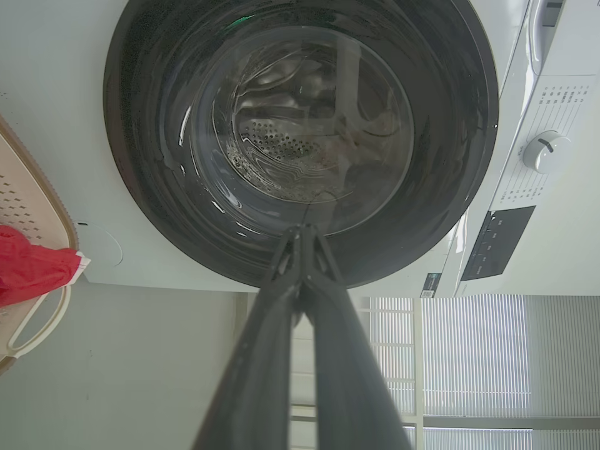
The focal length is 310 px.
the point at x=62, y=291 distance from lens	43.0 cm.
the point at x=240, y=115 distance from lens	46.2 cm.
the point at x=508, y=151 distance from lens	41.2 cm.
